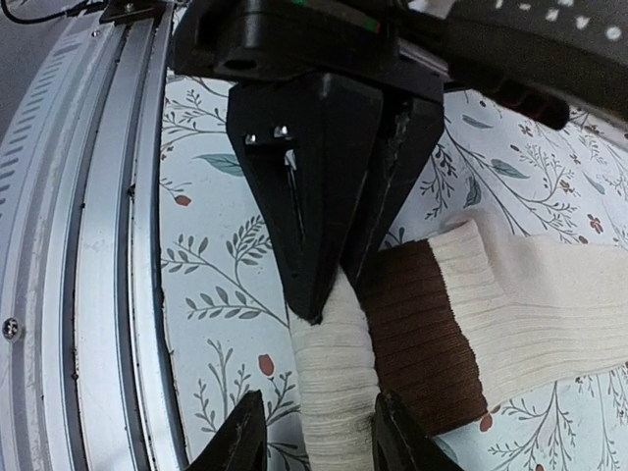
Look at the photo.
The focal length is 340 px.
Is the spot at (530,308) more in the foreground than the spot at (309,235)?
no
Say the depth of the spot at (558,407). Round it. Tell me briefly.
Roughly 12 cm.
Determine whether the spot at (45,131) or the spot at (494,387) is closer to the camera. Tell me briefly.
The spot at (494,387), it seems.
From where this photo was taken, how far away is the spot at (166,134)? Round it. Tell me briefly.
18 cm, roughly.
